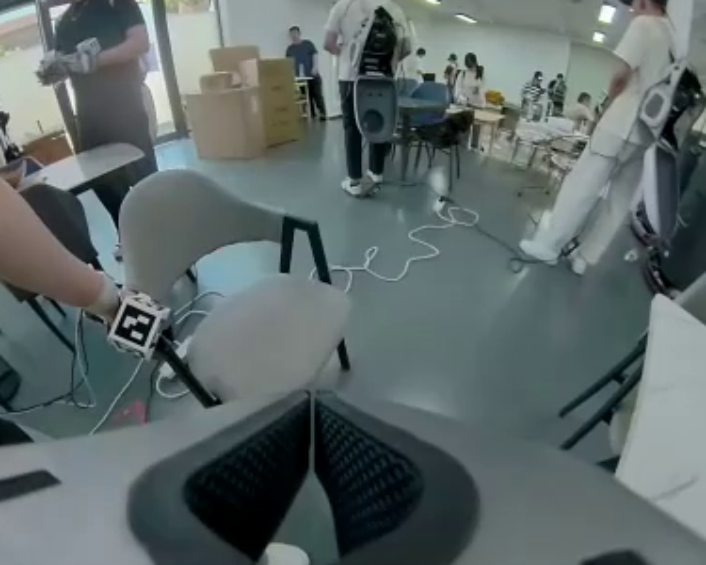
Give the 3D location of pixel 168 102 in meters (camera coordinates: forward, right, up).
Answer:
(3.063, -2.614, 2.569)

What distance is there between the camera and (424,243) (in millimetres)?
1782

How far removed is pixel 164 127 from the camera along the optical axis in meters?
3.22

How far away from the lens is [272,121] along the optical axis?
303.2 cm

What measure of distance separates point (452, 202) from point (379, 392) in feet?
5.73

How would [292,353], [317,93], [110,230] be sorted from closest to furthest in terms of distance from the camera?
[292,353], [110,230], [317,93]

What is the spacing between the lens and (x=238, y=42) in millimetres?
3156

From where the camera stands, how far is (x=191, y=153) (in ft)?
10.42

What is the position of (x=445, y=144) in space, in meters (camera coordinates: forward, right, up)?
(2.145, 0.784, 1.122)

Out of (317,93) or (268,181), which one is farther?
(317,93)

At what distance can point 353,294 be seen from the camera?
1431mm

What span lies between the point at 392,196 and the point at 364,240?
69.2 centimetres

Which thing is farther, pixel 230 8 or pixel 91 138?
pixel 230 8

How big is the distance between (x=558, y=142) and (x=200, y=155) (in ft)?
12.90

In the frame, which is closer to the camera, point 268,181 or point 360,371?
point 360,371

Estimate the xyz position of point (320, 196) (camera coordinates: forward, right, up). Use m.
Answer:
(2.251, -0.258, 0.707)

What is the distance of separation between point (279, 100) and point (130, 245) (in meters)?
3.36

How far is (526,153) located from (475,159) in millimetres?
785

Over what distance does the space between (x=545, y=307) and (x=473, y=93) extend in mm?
3713

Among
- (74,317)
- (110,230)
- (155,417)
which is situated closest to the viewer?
(155,417)

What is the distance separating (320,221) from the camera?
1955 mm

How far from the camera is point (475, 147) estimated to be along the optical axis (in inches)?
137.71

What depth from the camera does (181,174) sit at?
0.46 metres
